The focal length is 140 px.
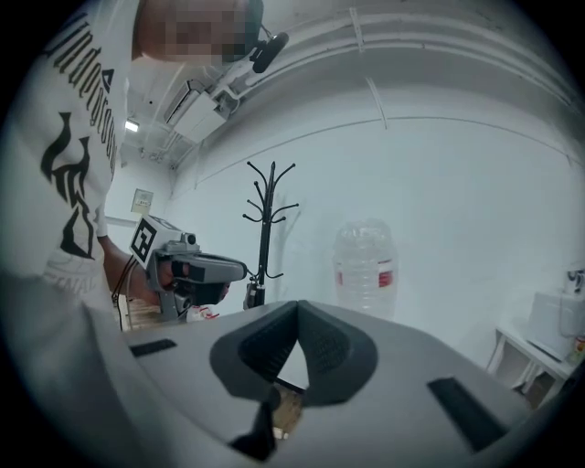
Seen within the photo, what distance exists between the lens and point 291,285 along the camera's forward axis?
909 millimetres

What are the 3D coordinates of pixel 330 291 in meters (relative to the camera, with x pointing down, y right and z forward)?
(0.349, 0.216, 0.778)

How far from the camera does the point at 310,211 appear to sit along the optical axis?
3.023 ft

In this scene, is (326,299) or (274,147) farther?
(274,147)

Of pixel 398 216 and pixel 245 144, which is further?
pixel 245 144

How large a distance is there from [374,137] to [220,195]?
1.63 m

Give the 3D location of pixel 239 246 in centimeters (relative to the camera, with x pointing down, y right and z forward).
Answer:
(12.4, -49.6, 120.9)

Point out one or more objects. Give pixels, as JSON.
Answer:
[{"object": "clear bottle", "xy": [365, 266]}]

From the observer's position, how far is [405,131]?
0.65 meters

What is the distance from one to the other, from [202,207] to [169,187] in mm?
2648

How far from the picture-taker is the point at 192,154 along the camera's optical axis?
2.45 metres

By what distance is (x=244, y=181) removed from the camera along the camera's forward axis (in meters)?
1.32

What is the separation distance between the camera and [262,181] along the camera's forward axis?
1.18 meters

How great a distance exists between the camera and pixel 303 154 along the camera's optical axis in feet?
3.35

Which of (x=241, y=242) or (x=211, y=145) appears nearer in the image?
(x=241, y=242)

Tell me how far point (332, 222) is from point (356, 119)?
845 mm

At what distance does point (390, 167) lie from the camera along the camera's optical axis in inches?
27.33

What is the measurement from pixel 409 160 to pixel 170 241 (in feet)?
3.64
